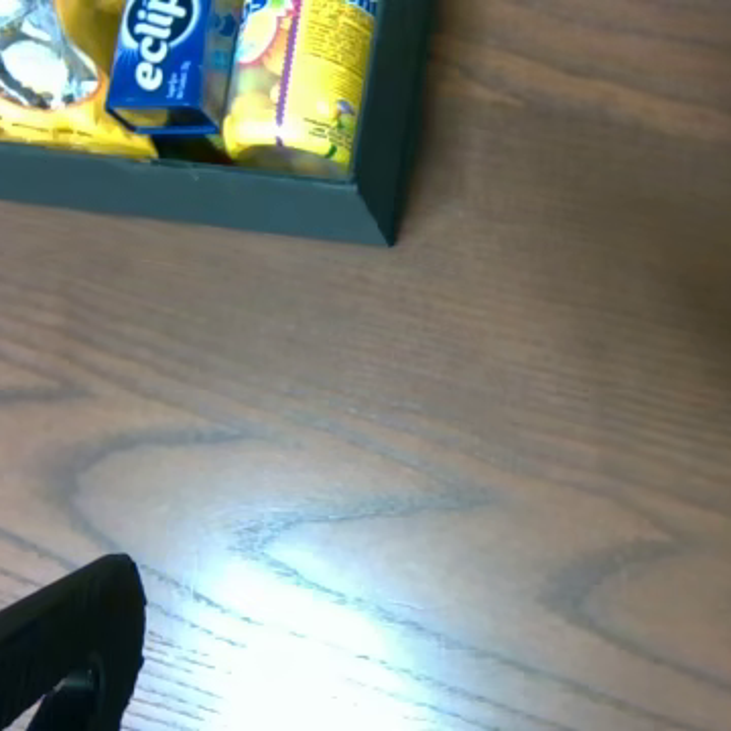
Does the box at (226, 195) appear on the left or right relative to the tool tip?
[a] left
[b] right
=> a
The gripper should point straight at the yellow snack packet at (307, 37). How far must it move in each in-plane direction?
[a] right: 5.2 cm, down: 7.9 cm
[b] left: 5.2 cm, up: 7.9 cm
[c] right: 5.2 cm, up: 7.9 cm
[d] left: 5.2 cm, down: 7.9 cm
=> b
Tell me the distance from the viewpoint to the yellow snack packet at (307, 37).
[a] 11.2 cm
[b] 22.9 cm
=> b
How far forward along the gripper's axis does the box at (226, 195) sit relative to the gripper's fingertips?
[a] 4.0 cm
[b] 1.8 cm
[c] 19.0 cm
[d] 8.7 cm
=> c
